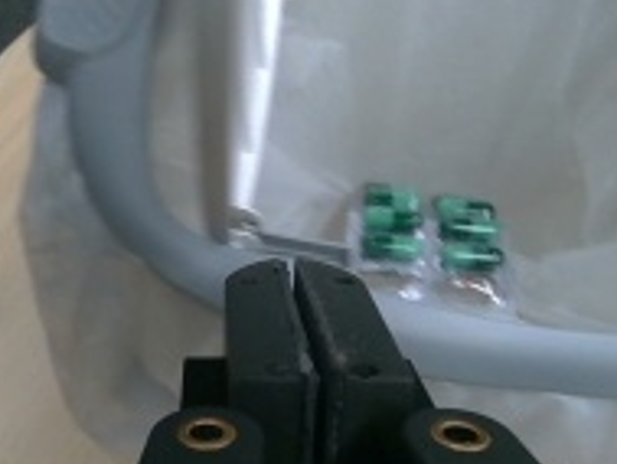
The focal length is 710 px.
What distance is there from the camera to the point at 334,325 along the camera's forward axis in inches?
3.63

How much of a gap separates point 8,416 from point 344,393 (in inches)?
13.08

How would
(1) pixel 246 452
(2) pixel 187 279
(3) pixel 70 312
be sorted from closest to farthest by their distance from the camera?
(1) pixel 246 452 < (2) pixel 187 279 < (3) pixel 70 312

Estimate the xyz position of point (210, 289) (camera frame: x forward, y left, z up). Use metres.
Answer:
(0.148, 0.021, -0.012)

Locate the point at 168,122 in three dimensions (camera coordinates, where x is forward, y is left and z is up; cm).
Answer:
(17.2, 3.5, 2.7)

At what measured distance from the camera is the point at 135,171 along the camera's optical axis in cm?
15.5

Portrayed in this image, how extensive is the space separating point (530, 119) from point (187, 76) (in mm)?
143

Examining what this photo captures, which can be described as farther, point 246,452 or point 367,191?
point 367,191

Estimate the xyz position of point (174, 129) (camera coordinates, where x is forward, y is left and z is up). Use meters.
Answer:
(0.174, 0.034, 0.025)

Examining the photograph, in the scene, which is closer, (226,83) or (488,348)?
(488,348)

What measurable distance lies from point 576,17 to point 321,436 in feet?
0.73

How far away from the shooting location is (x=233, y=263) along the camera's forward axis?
0.15 m

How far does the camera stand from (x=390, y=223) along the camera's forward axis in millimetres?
257

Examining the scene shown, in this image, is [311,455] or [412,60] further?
[412,60]

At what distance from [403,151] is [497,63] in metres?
0.05

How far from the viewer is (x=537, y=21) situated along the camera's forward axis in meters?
0.27

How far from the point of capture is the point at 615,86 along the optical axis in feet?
0.83

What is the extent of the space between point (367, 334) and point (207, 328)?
7.2cm

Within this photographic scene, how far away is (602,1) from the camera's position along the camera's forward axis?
256mm

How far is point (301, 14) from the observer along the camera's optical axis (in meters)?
0.26

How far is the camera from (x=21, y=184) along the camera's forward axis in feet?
1.42

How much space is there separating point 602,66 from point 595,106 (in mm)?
13

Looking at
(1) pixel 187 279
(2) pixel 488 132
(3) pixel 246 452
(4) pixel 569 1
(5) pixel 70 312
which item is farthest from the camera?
(2) pixel 488 132
